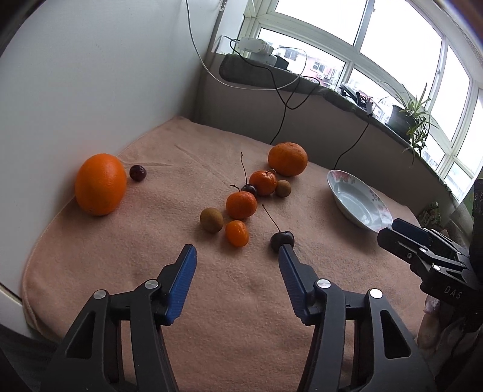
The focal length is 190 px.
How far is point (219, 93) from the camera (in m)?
0.486
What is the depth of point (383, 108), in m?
0.944
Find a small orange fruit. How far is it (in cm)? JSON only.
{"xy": [287, 158], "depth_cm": 30.7}
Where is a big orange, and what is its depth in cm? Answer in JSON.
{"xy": [101, 177], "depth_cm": 14.9}
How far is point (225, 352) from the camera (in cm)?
11.0
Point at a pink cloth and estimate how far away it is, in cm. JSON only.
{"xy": [237, 335], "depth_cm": 12.3}
